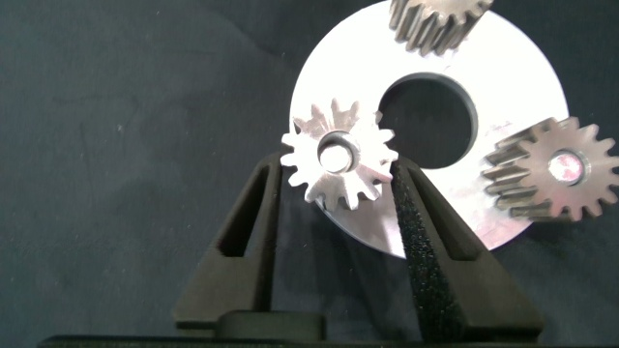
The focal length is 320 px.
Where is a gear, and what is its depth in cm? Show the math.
Pixel: (342, 158)
Endpoints: (289, 179), (389, 130)
Size in the image = sqrt((389 - 289)^2 + (179 - 130)^2) = 111 px
Actual size: about 4.1 cm
Distance from the camera = focal length * actual size / size in the image = 320 * 4.1 / 111 = 11.8 cm
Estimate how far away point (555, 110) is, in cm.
15.3
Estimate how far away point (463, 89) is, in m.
0.158
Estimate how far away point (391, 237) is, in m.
0.150
